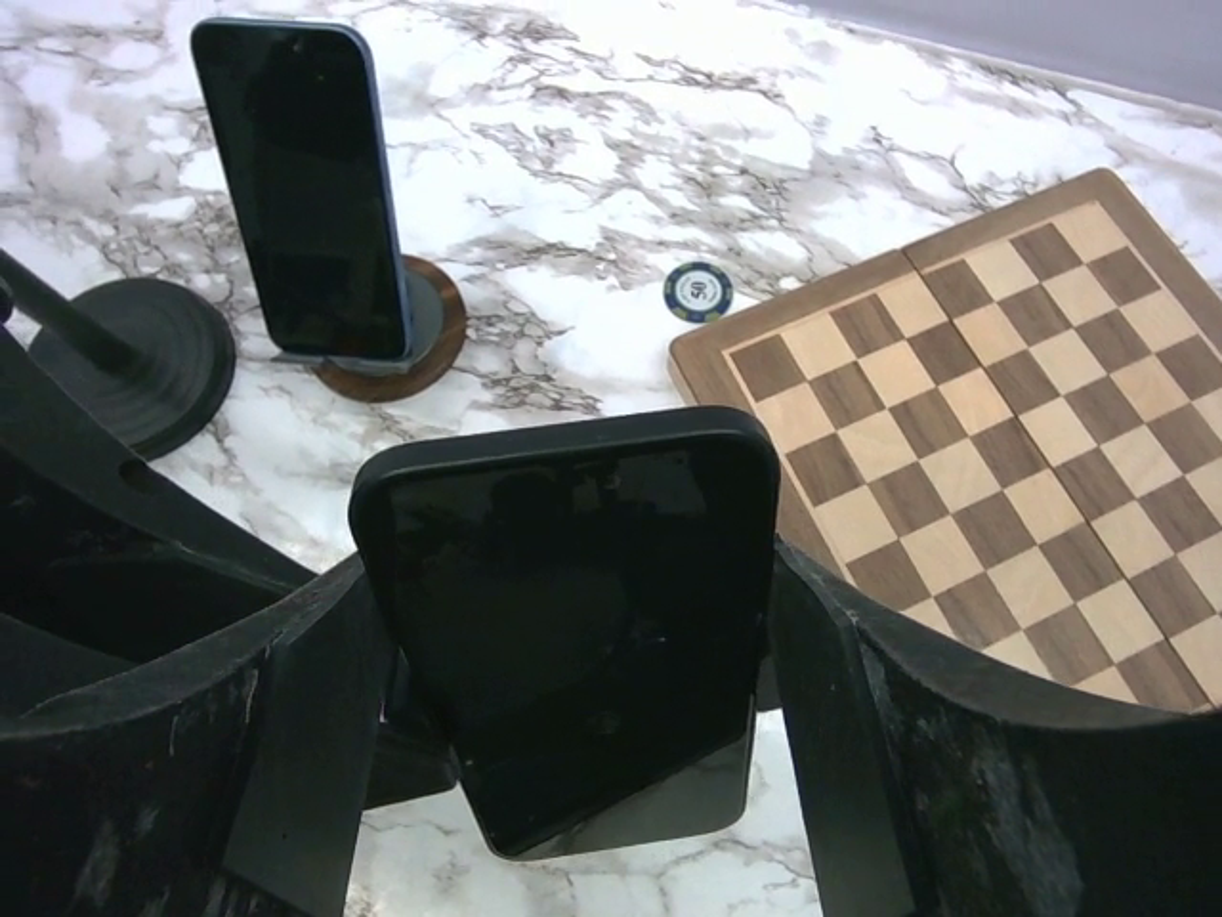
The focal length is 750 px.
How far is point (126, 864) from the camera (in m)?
0.066
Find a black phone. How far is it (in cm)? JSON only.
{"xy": [573, 612], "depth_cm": 13.7}
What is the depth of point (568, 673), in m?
0.147
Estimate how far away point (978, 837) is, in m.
0.062
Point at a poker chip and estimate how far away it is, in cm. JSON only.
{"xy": [701, 291], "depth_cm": 43.4}
